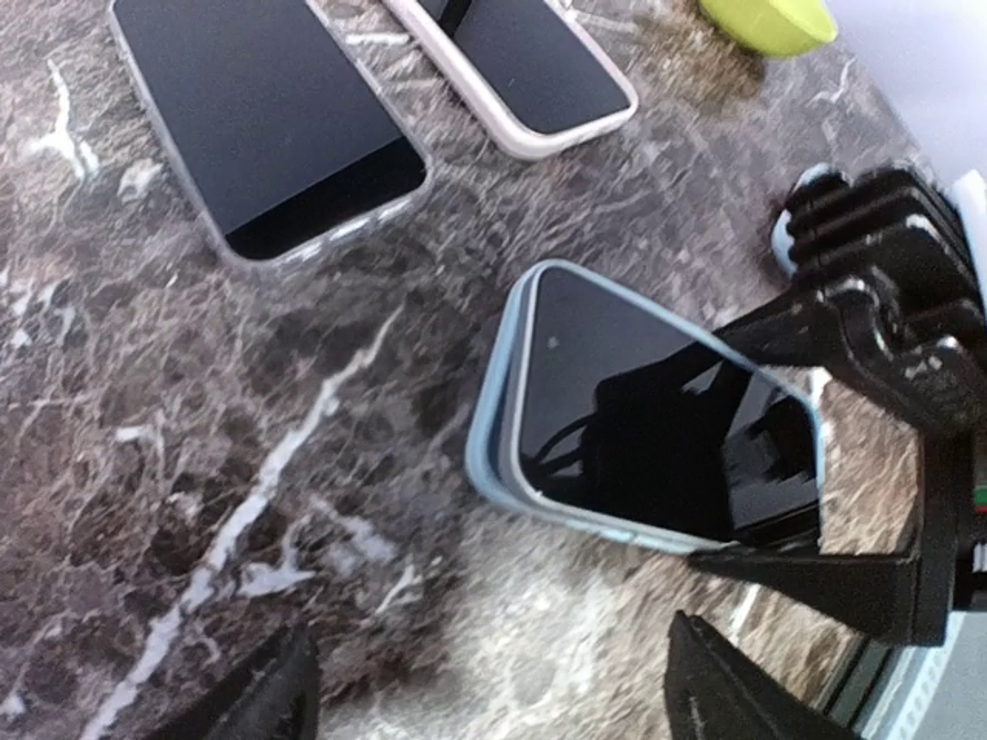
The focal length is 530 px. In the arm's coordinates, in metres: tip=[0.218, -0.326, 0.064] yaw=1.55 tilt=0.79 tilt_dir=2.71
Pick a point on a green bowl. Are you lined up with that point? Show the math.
Green bowl: pixel (768, 26)
Where the gripper would land, going straight down: (425, 613)
Offset right in the image ≈ 0.188 m
Offset up in the image ≈ 0.293 m
Image right, in the arm's axes = (cos(yaw), sin(yaw)) = (cos(1.55), sin(1.55)) = (0.021, 1.000)
Image up, in the arm's axes = (-sin(yaw), cos(yaw)) = (-1.000, 0.021)
Move = offset right * image right + offset up * image up = 0.188 * (0.021, 1.000) + 0.293 * (-1.000, 0.021) = (-0.289, 0.194) m
Goal = tip + move = (0.218, -0.326) + (-0.289, 0.194) = (-0.071, -0.132) m
Distance to move = sqrt((-0.289)^2 + 0.194^2) = 0.348 m
Lined up (within 0.02 m)? 0.348 >= 0.02, so no
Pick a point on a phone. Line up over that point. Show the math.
Phone: pixel (282, 142)
Where the gripper would land, going straight down: (425, 613)
Offset right in the image ≈ -0.053 m
Offset up in the image ≈ 0.137 m
Image right, in the arm's axes = (cos(yaw), sin(yaw)) = (cos(1.55), sin(1.55)) = (0.021, 1.000)
Image up, in the arm's axes = (-sin(yaw), cos(yaw)) = (-1.000, 0.021)
Move = offset right * image right + offset up * image up = -0.053 * (0.021, 1.000) + 0.137 * (-1.000, 0.021) = (-0.138, -0.050) m
Goal = tip + move = (0.218, -0.326) + (-0.138, -0.050) = (0.080, -0.376) m
Distance to move = sqrt((-0.138)^2 + (-0.050)^2) = 0.147 m
Already lined up (within 0.02 m)? 0.147 >= 0.02, so no
